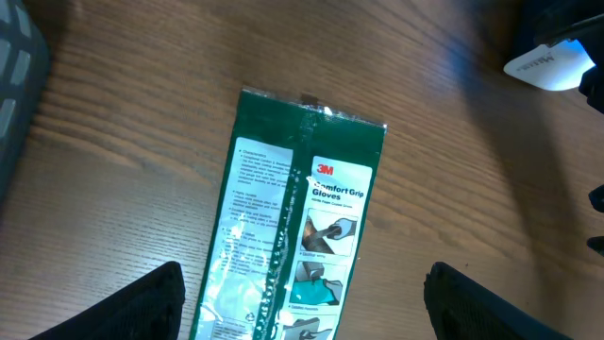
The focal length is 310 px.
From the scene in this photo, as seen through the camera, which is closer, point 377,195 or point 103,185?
point 103,185

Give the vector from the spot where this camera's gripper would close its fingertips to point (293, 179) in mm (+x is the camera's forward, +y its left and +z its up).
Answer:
(178, 9, 25)

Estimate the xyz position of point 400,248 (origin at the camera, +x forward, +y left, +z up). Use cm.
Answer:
(32.1, -10.1, -8.2)

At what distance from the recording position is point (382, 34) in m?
0.299

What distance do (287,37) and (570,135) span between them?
35.7cm

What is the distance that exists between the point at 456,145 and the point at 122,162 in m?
0.324

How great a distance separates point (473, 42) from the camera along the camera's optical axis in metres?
0.325

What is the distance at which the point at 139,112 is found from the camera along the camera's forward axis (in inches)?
9.95

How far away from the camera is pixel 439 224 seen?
0.330 metres

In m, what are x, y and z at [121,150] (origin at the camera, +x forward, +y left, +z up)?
(0.252, 0.151, 0.016)

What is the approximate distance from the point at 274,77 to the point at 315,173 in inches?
3.70

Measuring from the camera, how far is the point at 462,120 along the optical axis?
0.328 metres

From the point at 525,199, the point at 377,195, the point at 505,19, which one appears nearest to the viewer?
the point at 377,195

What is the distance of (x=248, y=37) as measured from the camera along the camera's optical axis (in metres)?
0.269

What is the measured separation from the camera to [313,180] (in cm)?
27.8

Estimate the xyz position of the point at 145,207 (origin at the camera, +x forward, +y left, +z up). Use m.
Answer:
(0.259, 0.135, -0.031)

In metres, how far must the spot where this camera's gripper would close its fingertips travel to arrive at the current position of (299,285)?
0.195

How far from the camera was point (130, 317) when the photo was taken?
0.067 metres

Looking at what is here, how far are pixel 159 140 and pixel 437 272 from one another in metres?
0.240

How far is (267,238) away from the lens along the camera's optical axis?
0.886 ft

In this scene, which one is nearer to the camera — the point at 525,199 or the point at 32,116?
the point at 32,116

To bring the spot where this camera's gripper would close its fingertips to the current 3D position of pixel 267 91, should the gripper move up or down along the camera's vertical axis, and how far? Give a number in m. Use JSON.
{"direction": "up", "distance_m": 0.105}

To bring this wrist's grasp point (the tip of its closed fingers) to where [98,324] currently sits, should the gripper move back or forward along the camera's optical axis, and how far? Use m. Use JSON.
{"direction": "back", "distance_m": 0.037}

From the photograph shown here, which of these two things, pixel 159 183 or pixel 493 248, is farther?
pixel 493 248

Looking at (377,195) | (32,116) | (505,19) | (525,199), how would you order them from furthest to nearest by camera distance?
(525,199) → (505,19) → (377,195) → (32,116)

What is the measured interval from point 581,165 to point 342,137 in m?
0.320

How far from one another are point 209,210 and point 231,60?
13.2 centimetres
